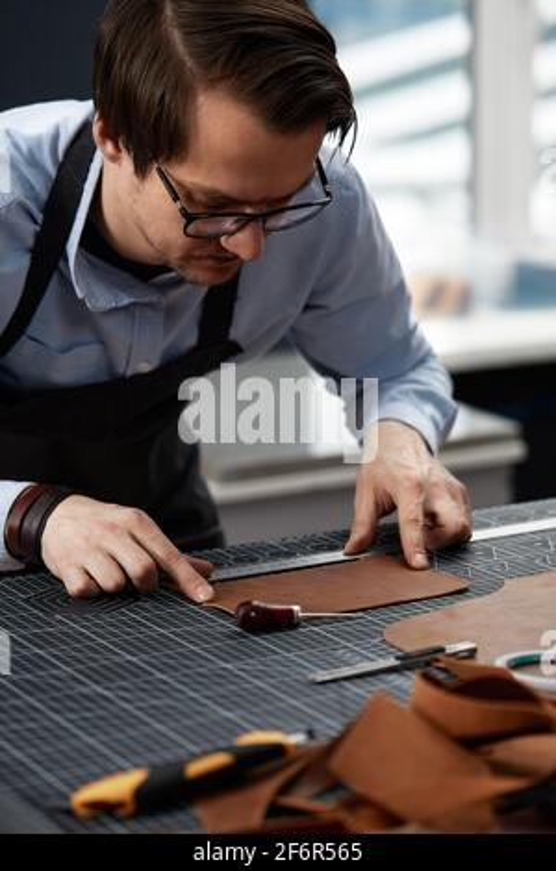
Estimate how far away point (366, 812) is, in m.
1.312
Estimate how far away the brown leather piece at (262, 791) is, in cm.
133.4
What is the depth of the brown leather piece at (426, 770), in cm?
134.1
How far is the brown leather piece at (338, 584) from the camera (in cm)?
174.7
